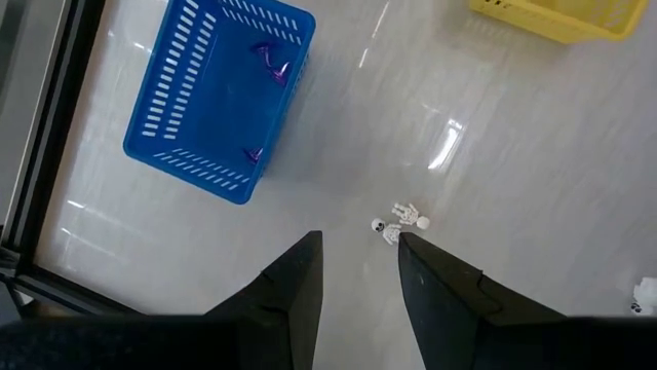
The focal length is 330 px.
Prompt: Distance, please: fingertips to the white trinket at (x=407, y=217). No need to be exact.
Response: 20 cm

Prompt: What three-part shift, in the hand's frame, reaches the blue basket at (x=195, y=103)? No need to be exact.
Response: left 14 cm; up 2 cm; forward 22 cm

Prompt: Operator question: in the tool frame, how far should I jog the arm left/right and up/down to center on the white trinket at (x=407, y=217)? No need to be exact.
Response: right 6 cm; down 7 cm

